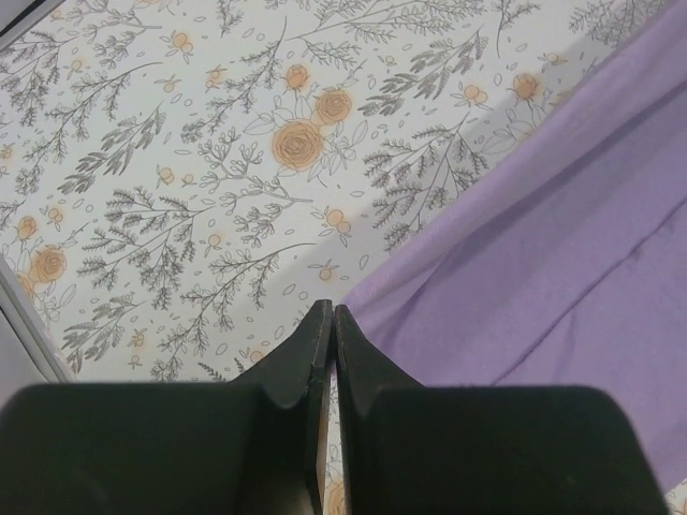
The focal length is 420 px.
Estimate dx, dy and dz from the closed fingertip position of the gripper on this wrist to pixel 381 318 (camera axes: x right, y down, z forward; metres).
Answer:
(0.033, 0.021, 0.141)

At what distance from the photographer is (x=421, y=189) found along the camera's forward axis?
0.307m

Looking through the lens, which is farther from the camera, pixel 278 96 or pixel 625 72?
pixel 278 96

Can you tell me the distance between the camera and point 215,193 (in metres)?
0.326

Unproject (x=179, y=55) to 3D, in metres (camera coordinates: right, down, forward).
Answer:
(-0.128, -0.170, 0.345)

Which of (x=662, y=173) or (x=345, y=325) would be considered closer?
(x=345, y=325)

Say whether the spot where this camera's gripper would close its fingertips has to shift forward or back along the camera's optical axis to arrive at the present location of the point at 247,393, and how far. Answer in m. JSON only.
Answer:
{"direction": "back", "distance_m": 0.116}

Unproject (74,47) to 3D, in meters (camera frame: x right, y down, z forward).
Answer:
(-0.224, -0.184, 0.358)

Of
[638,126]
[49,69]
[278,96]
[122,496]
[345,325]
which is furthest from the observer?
[49,69]

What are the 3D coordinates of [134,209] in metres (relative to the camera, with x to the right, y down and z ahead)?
(-0.159, -0.041, 0.332)

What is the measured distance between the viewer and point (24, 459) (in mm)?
30

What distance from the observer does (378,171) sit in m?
0.312

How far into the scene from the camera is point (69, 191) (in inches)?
13.41

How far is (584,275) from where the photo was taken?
0.925 ft

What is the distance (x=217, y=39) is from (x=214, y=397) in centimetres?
37.5

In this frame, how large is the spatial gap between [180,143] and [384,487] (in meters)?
0.347

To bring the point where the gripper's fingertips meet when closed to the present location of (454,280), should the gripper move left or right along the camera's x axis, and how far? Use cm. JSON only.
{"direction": "right", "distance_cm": 8.4}

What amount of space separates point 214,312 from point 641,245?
303mm

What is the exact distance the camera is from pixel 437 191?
305 millimetres

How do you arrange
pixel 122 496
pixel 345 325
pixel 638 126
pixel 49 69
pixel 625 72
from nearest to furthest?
1. pixel 122 496
2. pixel 345 325
3. pixel 625 72
4. pixel 638 126
5. pixel 49 69

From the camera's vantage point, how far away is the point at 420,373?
0.288 m

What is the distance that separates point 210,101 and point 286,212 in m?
0.113

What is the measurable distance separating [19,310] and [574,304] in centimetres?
41.8

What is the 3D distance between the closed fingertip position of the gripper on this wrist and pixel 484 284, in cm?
17.4

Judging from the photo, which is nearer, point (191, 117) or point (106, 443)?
point (106, 443)

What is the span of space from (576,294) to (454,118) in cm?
15.1

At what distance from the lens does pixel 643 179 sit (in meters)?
0.280
